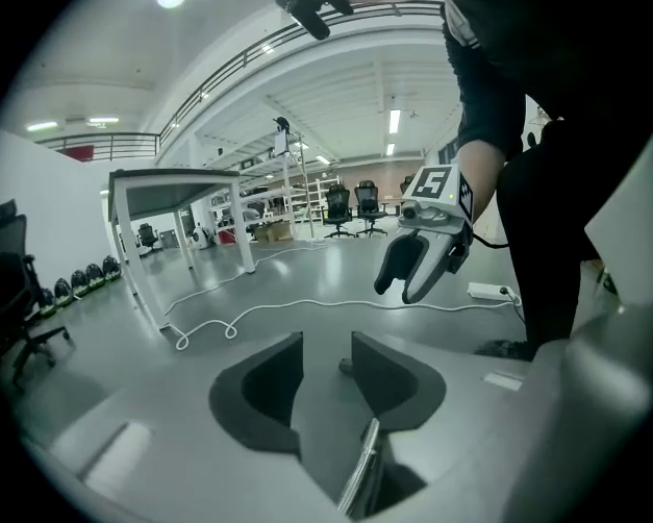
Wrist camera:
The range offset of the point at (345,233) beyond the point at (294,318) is 103 in.
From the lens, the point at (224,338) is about 22 in away.
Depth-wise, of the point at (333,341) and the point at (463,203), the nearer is the point at (463,203).
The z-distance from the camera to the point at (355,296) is 30 in.
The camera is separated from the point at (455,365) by 13 in.
